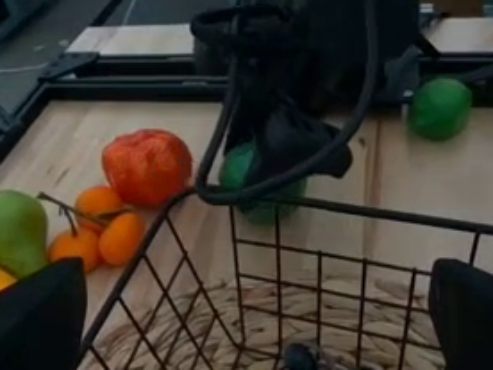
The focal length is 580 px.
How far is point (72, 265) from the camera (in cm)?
10.1
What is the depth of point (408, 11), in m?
0.324
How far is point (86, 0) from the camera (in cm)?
310.2
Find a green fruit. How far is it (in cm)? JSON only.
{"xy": [4, 218], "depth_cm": 45.7}
